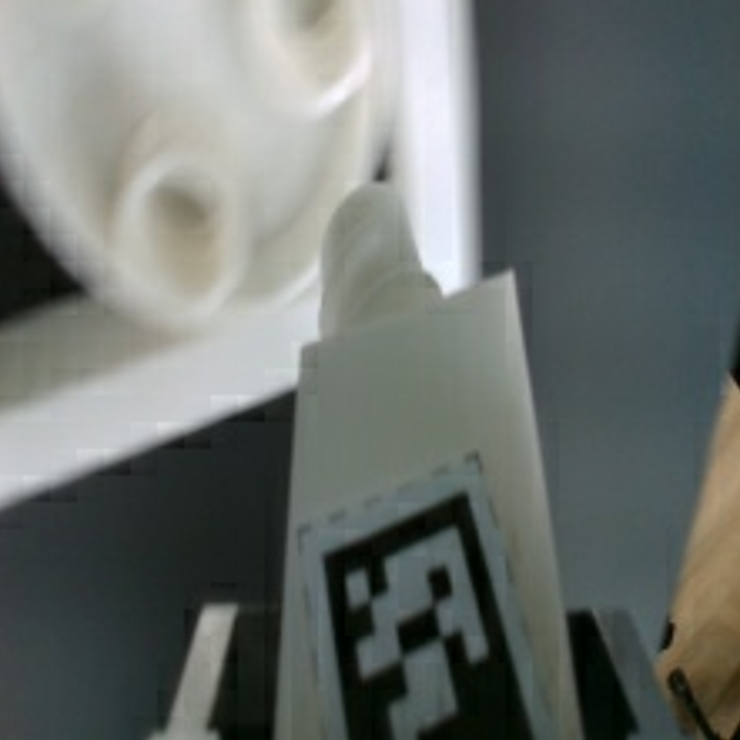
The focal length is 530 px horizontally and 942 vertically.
- the depth at the seat @ 199,145?
a: 274 mm
b: 456 mm
c: 164 mm
d: 761 mm
- c: 164 mm
- Depth estimate for the surface at 470,45, please.
a: 183 mm
b: 392 mm
- a: 183 mm
- Which has the larger distance to the camera, the surface at 567,336 or the surface at 78,279?
a: the surface at 567,336
b: the surface at 78,279
- a: the surface at 567,336
